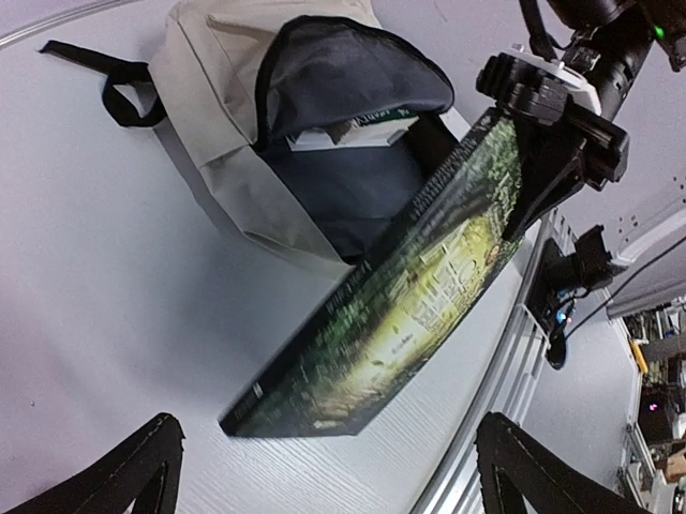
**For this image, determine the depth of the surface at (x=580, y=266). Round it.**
Its depth is about 50 centimeters.

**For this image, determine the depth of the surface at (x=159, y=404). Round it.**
Its depth is about 25 centimeters.

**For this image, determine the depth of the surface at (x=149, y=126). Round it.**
Its depth is about 33 centimeters.

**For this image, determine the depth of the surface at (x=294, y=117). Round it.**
Its depth is about 33 centimeters.

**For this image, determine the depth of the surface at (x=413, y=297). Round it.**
Its depth is about 19 centimeters.

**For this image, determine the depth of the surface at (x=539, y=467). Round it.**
Its depth is about 6 centimeters.

